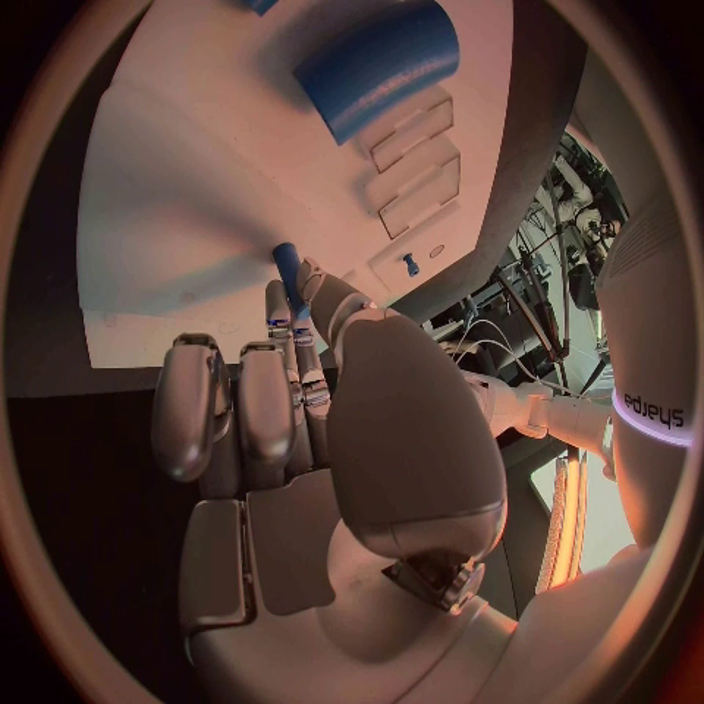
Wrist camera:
Question: So how far away from us is the surface at (311, 187) in this picture, in mm? No need to be exact. Use a full sentence.
Answer: The surface at (311, 187) lies at roughly 105 millimetres from the camera.

Question: Is the surface at (464, 245) less than 100 millimetres from the camera? Yes or no?
Answer: no

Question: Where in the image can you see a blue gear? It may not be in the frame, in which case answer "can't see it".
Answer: can't see it

Question: What is the distance between the camera and the small blue peg near (286, 267), in mm? No need to be exact. Use a full sentence. It may not be in the frame, in which case answer "can't see it".
Answer: The estimated depth of the small blue peg near (286, 267) from the camera is 126 millimetres.

